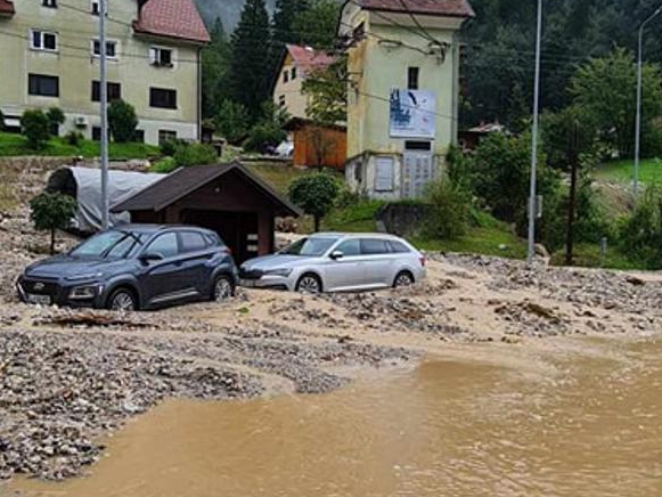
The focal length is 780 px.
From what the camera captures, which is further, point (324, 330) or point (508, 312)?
point (508, 312)

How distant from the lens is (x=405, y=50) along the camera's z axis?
38.2 metres

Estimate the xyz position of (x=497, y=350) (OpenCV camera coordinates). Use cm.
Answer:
(290, 180, 1389)

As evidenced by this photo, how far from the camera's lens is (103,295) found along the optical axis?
1291 cm

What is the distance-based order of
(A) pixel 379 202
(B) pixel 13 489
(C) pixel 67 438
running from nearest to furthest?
(B) pixel 13 489 → (C) pixel 67 438 → (A) pixel 379 202

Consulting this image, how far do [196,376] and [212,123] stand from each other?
5144 centimetres

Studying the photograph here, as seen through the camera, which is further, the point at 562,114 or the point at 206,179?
the point at 562,114

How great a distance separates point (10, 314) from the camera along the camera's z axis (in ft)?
39.4

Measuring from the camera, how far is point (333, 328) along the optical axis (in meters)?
14.4

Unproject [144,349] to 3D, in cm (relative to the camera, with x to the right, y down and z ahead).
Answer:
(-254, 137, 1036)

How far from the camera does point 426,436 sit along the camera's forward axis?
26.0 feet

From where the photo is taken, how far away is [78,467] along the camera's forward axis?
20.0 ft

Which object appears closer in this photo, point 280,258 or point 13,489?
point 13,489

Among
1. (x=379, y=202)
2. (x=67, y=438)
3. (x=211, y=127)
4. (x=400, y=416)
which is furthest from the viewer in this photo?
(x=211, y=127)

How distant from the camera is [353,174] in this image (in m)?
39.5

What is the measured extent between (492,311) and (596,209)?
62.6ft

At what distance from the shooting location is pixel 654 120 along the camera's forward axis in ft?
211

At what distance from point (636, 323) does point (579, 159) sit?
16467 mm

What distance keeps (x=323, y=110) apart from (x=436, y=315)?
99.6ft

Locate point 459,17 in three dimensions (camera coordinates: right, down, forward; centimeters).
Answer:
(596, -1078, 3786)

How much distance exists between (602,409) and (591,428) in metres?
1.05

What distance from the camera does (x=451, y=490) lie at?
6.29m

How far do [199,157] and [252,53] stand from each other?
3965cm
